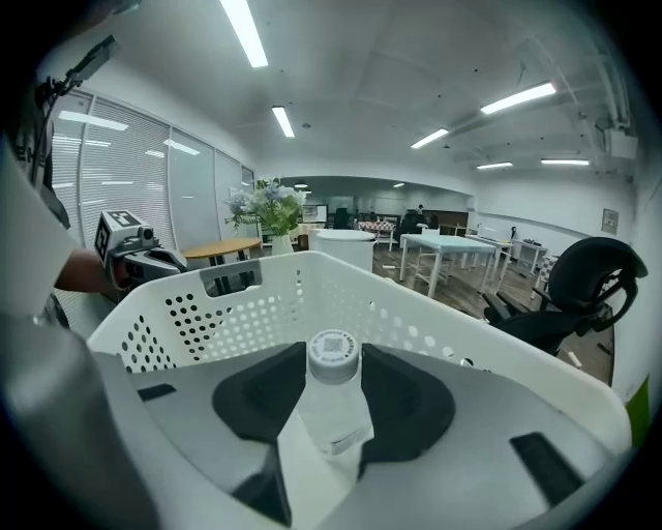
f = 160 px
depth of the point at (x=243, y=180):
3.43 m.
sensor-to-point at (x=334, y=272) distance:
0.21 m.
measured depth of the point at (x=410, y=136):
3.53 m.
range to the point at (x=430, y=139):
2.59 m.
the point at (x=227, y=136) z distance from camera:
2.33 m.
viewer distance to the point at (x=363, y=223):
4.07 m.
